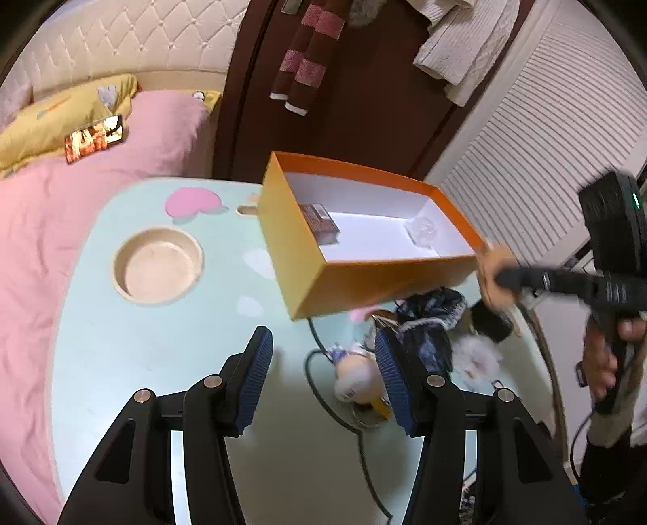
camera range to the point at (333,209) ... 279 millimetres
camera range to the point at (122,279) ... 151 millimetres
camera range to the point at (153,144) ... 383 millimetres
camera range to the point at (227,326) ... 158 millimetres
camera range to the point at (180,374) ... 124 millimetres
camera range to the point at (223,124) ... 662 millimetres
